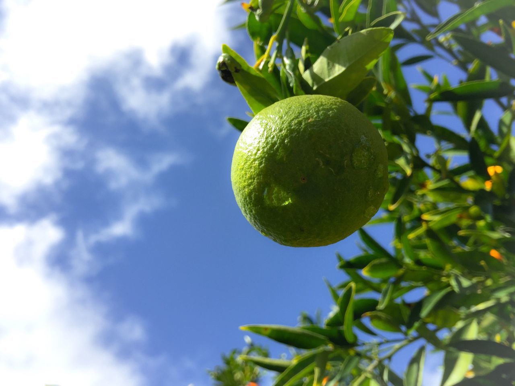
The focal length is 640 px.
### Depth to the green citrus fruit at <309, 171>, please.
Approximately 25.4 cm.

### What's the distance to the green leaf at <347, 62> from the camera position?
Approximately 28.0 cm.

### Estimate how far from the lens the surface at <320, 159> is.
Approximately 25.5 cm.

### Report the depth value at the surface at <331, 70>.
Approximately 28.6 cm.

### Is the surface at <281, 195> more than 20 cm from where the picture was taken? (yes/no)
Yes.

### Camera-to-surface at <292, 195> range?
Approximately 25.6 cm.

